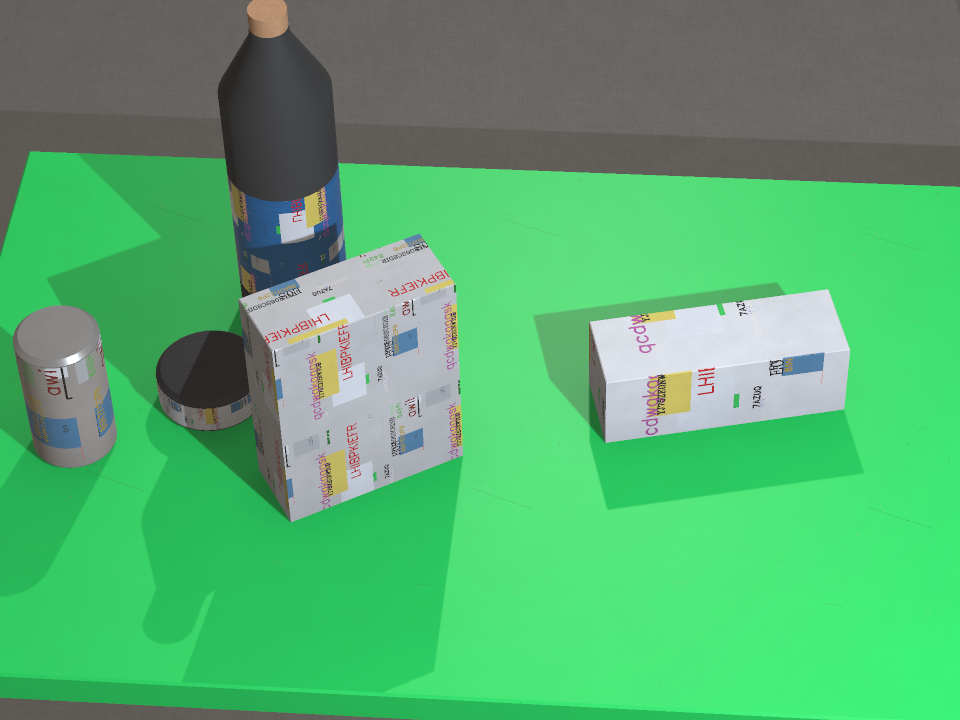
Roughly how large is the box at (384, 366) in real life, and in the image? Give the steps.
Physical size: about 16.7 cm
Edge pixels: (252, 415), (457, 340)
Apparent size = sqrt((457 - 252)^2 + (415 - 340)^2) = 218 px
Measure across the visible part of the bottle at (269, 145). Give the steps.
Physical size: about 8.6 cm
Edge pixels: (225, 151), (335, 138)
Apparent size = sqrt((335 - 225)^2 + (151 - 138)^2) = 111 px
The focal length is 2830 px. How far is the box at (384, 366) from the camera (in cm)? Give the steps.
Distance = focal length * physical size / apparent size = 2830 * 16.7 / 218 = 216.8 cm
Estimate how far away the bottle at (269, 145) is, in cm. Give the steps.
Distance = focal length * physical size / apparent size = 2830 * 8.6 / 111 = 219.3 cm
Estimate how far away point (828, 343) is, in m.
2.197
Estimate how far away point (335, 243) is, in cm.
226.1
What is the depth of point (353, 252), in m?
2.379
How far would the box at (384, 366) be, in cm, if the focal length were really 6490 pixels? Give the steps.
Distance = focal length * physical size / apparent size = 6490 * 16.7 / 218 = 497.2 cm
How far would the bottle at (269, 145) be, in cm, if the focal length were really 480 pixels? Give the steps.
Distance = focal length * physical size / apparent size = 480 * 8.6 / 111 = 37.2 cm
